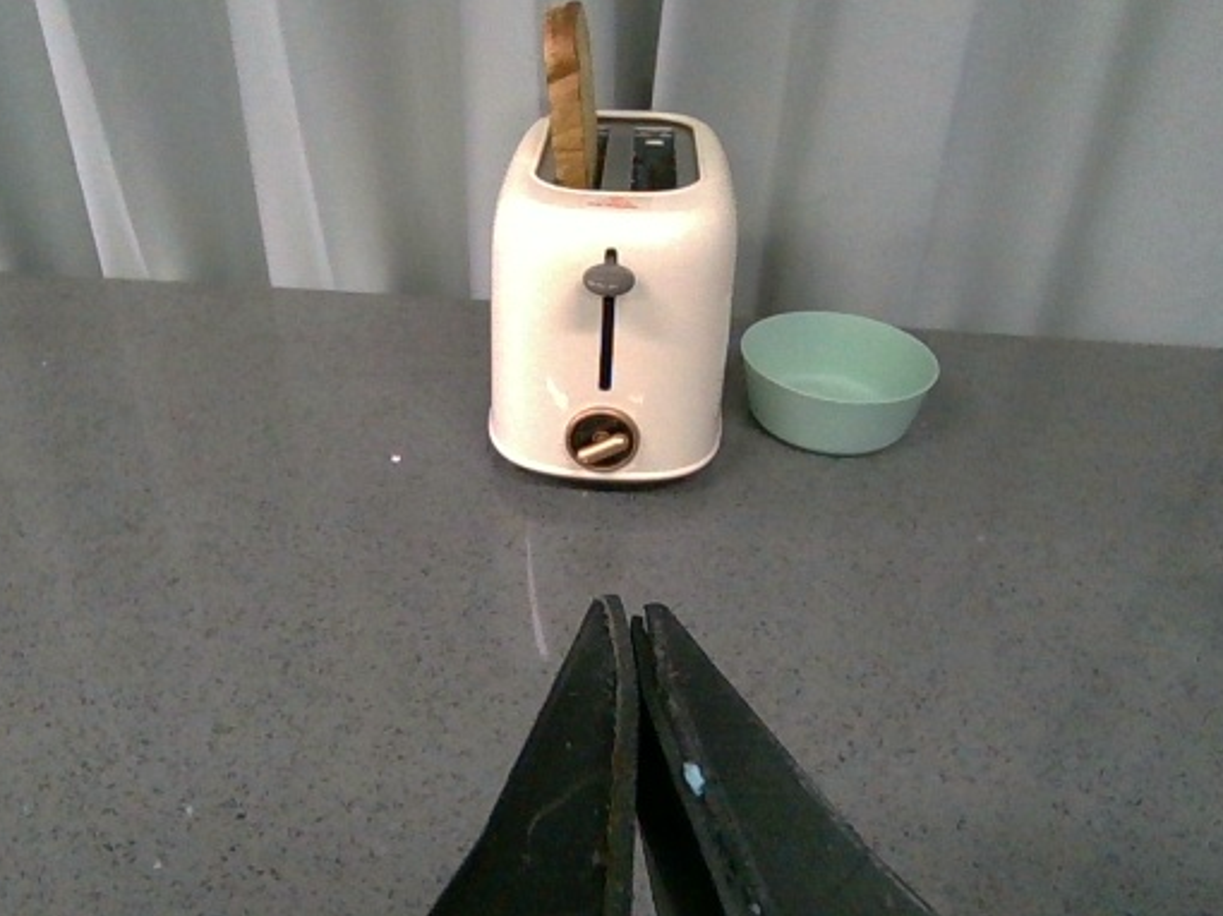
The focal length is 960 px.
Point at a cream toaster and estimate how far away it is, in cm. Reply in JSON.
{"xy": [615, 274], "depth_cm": 44.5}
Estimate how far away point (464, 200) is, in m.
0.743
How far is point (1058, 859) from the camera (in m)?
0.344
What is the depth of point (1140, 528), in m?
0.518
